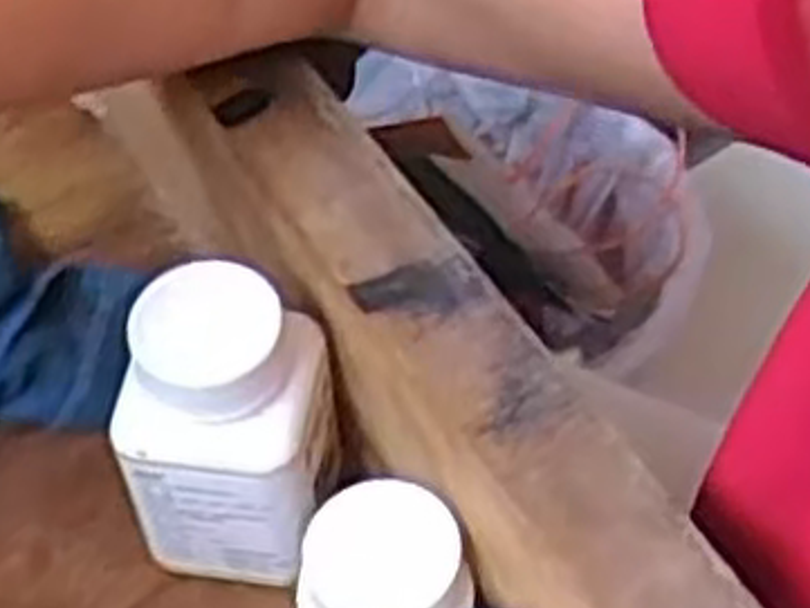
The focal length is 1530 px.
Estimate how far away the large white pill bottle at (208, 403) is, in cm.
38.1
